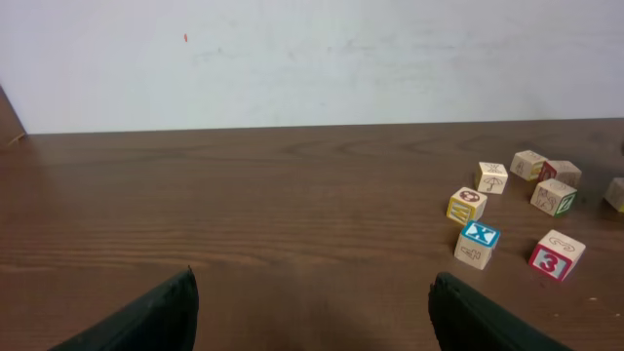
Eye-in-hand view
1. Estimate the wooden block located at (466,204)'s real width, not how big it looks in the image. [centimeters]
3.7 centimeters
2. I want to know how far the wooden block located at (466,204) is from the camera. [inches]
13.6 inches
